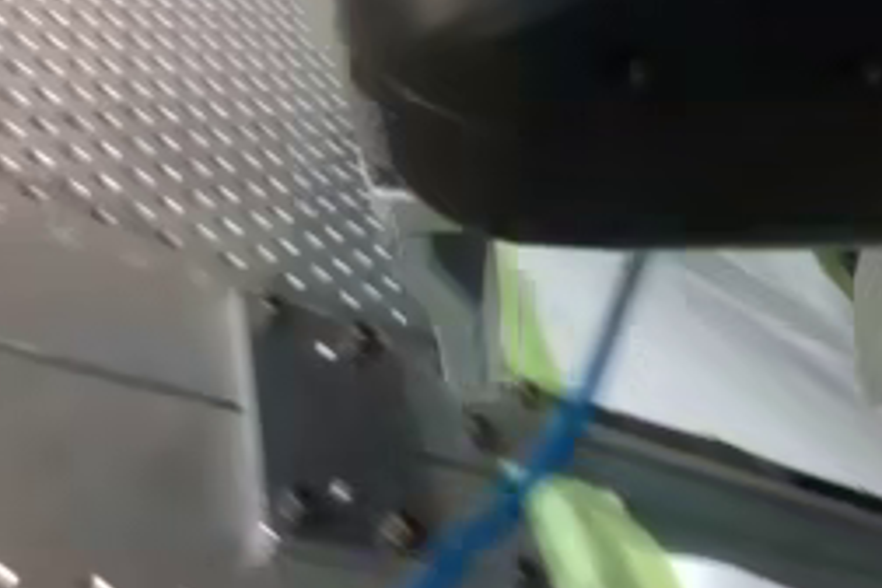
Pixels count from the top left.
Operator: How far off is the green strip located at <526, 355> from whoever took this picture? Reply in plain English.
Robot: In this image, the depth of the green strip located at <526, 355> is roughly 0.421 m.
